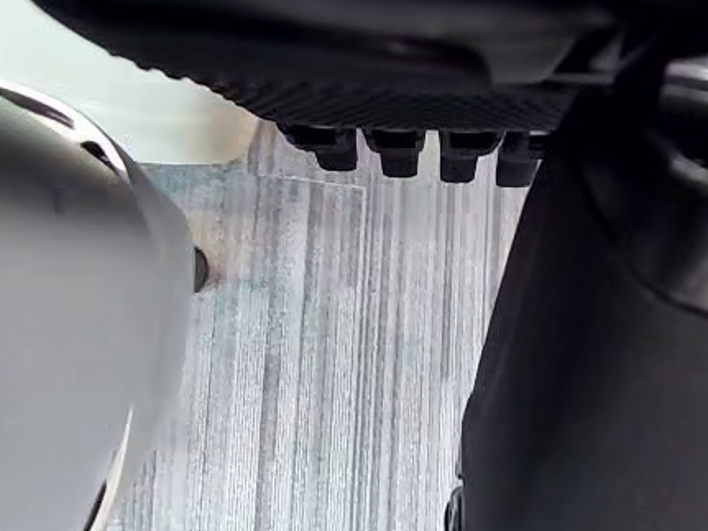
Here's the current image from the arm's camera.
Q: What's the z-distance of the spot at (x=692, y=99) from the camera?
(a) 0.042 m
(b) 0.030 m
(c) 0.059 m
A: (a) 0.042 m
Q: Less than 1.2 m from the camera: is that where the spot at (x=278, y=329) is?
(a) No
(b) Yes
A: (b) Yes
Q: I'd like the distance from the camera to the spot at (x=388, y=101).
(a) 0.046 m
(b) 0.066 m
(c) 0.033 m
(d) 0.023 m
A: (b) 0.066 m
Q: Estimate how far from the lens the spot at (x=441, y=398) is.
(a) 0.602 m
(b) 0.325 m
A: (a) 0.602 m
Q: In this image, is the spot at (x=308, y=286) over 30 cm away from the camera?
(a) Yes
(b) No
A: (a) Yes
